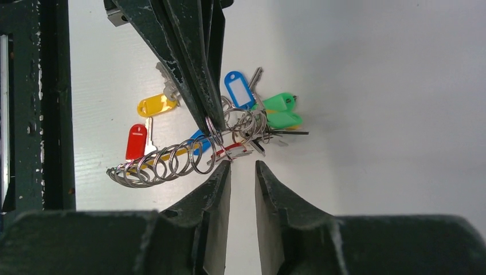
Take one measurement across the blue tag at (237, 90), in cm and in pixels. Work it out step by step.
Real span ≈ 2.3 cm
Edge pixels: (229, 94), (248, 86)
Span in pixels = sqrt((248 - 229)^2 + (94 - 86)^2) = 21 px
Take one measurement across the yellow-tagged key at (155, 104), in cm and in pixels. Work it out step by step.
Real span ≈ 2.4 cm
Edge pixels: (153, 95), (159, 114)
Span in pixels = sqrt((159 - 153)^2 + (114 - 95)^2) = 20 px
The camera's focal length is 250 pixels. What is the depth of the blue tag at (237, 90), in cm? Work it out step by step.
Distance = focal length * real span / span in pixels = 250 * 2.3 / 21 = 27.4 cm
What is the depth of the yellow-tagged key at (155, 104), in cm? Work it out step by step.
Distance = focal length * real span / span in pixels = 250 * 2.4 / 20 = 30.0 cm
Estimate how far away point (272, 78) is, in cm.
27.2
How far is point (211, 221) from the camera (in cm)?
6.8
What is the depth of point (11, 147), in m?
0.309
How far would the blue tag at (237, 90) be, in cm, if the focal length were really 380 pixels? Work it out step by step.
Distance = focal length * real span / span in pixels = 380 * 2.3 / 21 = 41.6 cm
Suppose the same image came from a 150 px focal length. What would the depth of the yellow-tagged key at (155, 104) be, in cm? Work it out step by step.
Distance = focal length * real span / span in pixels = 150 * 2.4 / 20 = 18.0 cm
